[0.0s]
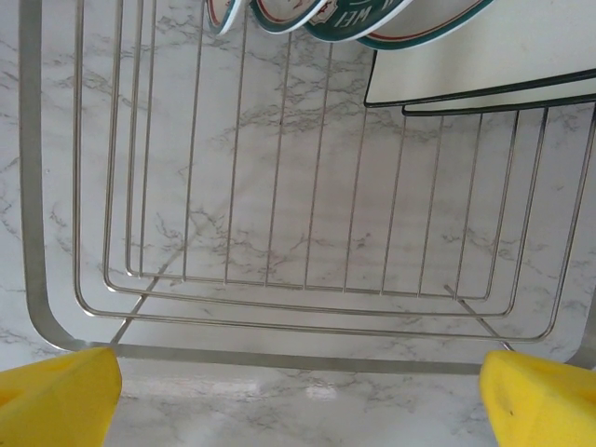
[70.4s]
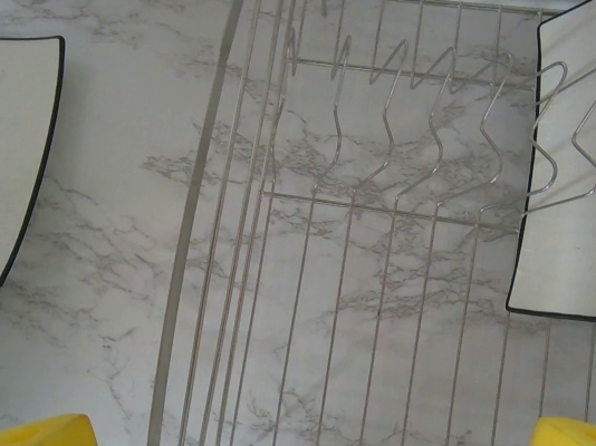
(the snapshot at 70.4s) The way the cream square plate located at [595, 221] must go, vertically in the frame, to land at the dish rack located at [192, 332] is down.
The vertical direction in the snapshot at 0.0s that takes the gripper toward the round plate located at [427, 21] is up.
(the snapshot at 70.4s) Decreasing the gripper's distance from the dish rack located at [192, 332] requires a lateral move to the left.
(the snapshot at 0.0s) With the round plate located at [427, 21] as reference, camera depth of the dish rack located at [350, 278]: farther.
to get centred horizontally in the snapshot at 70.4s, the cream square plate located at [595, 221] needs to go left.
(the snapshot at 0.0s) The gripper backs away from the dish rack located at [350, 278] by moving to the left.
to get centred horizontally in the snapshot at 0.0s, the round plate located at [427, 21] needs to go left.
